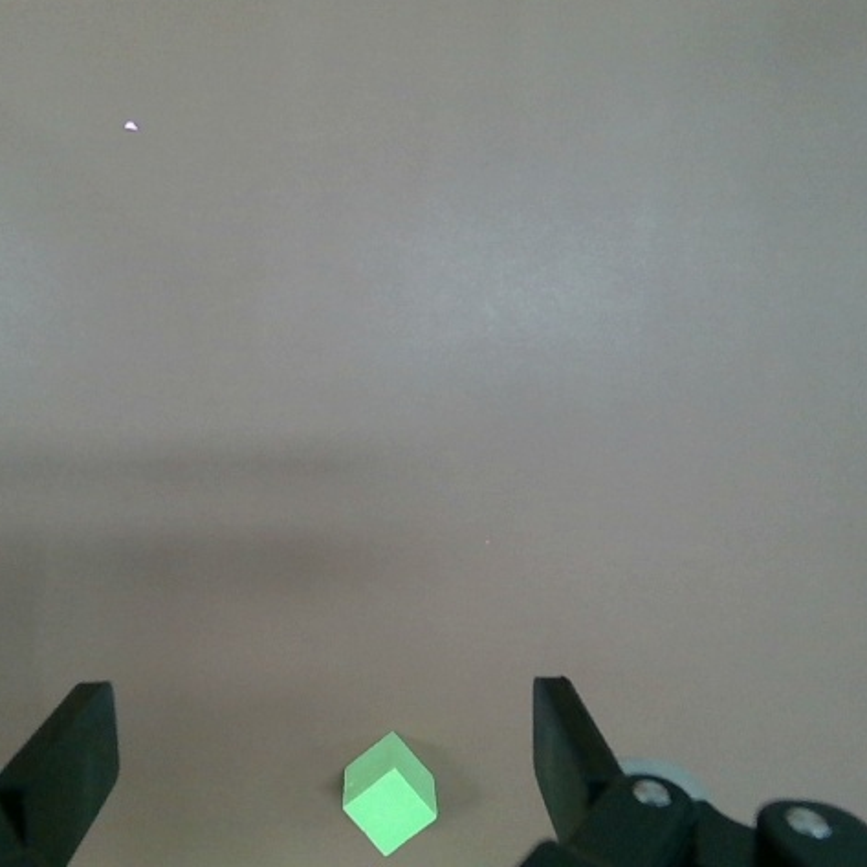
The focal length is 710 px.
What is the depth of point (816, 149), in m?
0.593
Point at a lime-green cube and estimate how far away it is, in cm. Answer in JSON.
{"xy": [389, 796], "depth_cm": 60.8}
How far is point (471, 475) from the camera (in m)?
0.635
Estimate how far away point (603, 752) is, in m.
0.116
